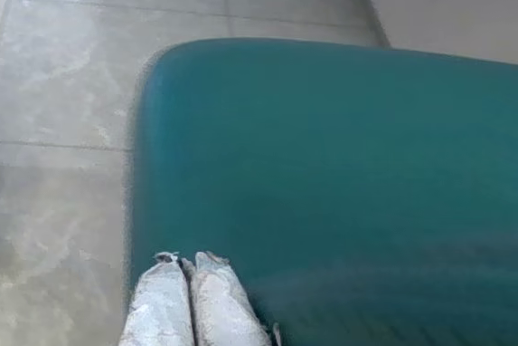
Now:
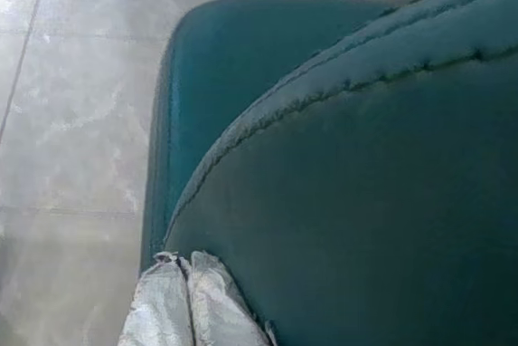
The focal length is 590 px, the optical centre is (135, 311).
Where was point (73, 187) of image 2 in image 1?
[53, 125]
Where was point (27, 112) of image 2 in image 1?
[10, 64]
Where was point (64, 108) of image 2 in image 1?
[44, 61]
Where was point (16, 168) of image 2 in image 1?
[1, 109]
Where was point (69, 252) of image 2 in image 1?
[50, 176]
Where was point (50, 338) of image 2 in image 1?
[34, 243]
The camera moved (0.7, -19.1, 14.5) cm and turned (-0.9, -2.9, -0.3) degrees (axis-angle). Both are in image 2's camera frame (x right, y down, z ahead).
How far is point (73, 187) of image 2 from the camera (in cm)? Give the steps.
In image 1: (53, 125)
Lens distortion: small
With the camera's turn undone = (53, 125) rotated by (0.9, 2.9, 0.3) degrees = (84, 116)
Shift in y = 116 − 187 = -71 px
Pixels from centre = 116 − 311 = -195 px
Depth = (focal length × move down − pixels from centre × move ahead) ÷ shift = (590 × (-19.1) − (-195) × 14.5) ÷ (-71) = (-11269 − (-2827.5)) ÷ (-71) = -8441.5 ÷ (-71) = 118.9 cm
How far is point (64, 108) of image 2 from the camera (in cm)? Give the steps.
In image 1: (44, 61)
Lens distortion: small
With the camera's turn undone = (44, 61) rotated by (0.9, 2.9, 0.3) degrees = (75, 51)
Shift in y = 51 − 108 = -57 px
Pixels from centre = 51 − 311 = -260 px
Depth = (focal length × move down − pixels from centre × move ahead) ÷ shift = (590 × (-19.1) − (-260) × 14.5) ÷ (-57) = (-11269 − (-3770)) ÷ (-57) = -7499 ÷ (-57) = 131.6 cm
